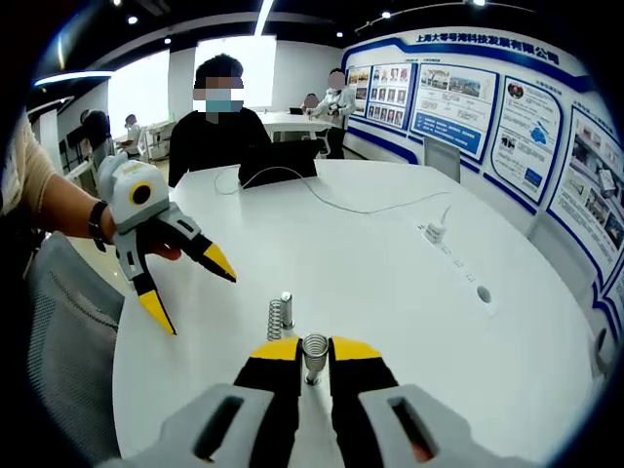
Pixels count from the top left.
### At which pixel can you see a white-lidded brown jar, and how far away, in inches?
I can't tell, because I don't see any white-lidded brown jar.

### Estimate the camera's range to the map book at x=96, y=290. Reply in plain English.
I can't find the map book in this picture.

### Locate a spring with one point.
x=314, y=349

